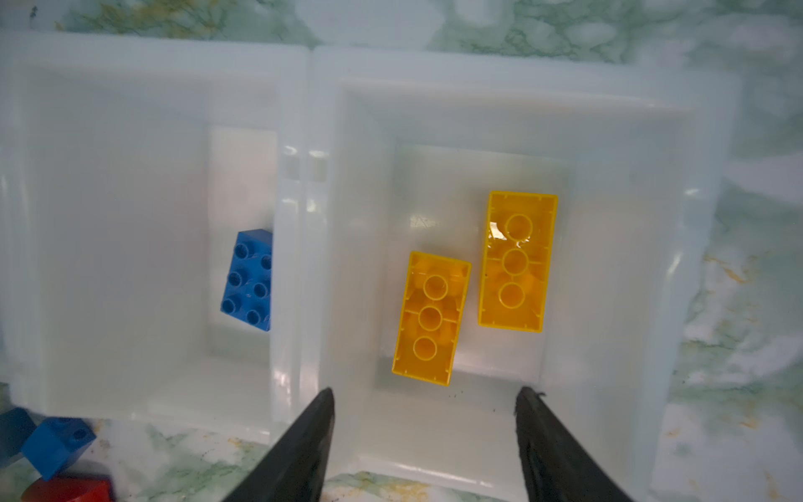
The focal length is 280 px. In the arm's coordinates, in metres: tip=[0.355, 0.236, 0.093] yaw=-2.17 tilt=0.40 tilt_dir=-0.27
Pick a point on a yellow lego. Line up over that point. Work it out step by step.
Yellow lego: at (436, 288)
Spot straight below the gripper: (434, 336)
Error right in the picture: about 0.002 m
Error up in the picture: about 0.024 m
Picture right, in the arm's axes = (cos(yaw), sin(yaw)) = (cos(-2.17), sin(-2.17)) = (-0.564, -0.826)
Picture up, in the arm's axes = (-sin(yaw), cos(yaw)) = (0.826, -0.564)
Move = error right * picture right + error up * picture up = 0.002 * (-0.564, -0.826) + 0.024 * (0.826, -0.564) = (0.019, -0.015) m
New position = tip + move = (0.355, 0.236) + (0.019, -0.015) = (0.374, 0.221) m
Distance to move = sqrt(0.019^2 + (-0.015)^2) = 0.024 m
Already lined up (within 0.02 m)? 0.024 >= 0.02, so no
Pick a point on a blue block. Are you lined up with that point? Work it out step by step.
Blue block: at (246, 297)
Spot straight below the gripper: (434, 336)
Error right in the picture: about -0.109 m
Error up in the picture: about 0.015 m
Picture right, in the arm's axes = (cos(yaw), sin(yaw)) = (cos(-2.17), sin(-2.17)) = (-0.564, -0.826)
Picture up, in the arm's axes = (-sin(yaw), cos(yaw)) = (0.826, -0.564)
Move = error right * picture right + error up * picture up = -0.109 * (-0.564, -0.826) + 0.015 * (0.826, -0.564) = (0.074, 0.082) m
New position = tip + move = (0.355, 0.236) + (0.074, 0.082) = (0.429, 0.318) m
Distance to move = sqrt(0.074^2 + 0.082^2) = 0.110 m
Lined up (within 0.02 m)? 0.110 >= 0.02, so no
